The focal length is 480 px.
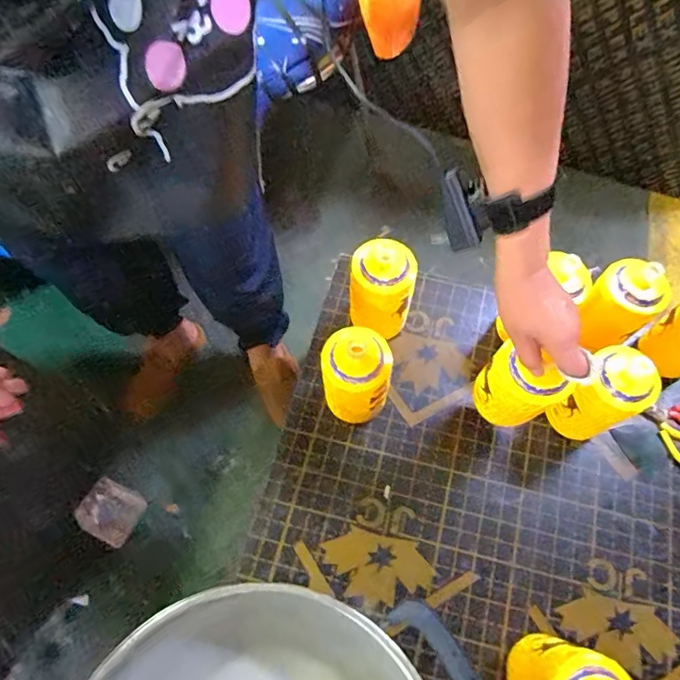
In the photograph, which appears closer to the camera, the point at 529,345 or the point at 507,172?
the point at 507,172

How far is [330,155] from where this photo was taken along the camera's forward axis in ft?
4.46

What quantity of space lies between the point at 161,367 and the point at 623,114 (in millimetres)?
1345

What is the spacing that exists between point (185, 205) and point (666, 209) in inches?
52.47

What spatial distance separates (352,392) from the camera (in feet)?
1.91

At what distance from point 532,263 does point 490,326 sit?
33.9cm

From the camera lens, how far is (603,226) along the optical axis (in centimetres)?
140.4

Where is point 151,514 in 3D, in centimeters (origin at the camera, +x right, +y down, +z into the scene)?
(-39.9, 37.3, 100.3)

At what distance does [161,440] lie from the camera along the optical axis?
1040 millimetres

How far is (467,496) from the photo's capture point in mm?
666

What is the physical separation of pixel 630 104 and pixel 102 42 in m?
1.28

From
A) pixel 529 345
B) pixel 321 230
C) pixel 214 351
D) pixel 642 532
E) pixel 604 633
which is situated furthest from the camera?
pixel 321 230

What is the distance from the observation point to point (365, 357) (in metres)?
0.57

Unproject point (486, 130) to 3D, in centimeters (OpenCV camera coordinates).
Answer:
(11.1, -15.8, 36.6)

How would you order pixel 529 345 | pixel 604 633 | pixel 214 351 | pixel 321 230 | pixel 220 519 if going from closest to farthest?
1. pixel 529 345
2. pixel 604 633
3. pixel 220 519
4. pixel 214 351
5. pixel 321 230

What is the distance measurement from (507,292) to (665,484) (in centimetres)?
45.9

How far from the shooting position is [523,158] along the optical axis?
369mm

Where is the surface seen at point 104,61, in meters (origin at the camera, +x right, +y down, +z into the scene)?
(-0.202, -0.237, 0.435)

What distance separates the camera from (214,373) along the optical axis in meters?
1.11

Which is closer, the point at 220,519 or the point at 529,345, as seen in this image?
the point at 529,345

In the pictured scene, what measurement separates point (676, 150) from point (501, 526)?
116.9 cm

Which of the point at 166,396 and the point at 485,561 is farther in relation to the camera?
the point at 166,396

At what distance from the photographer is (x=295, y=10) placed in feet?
2.94
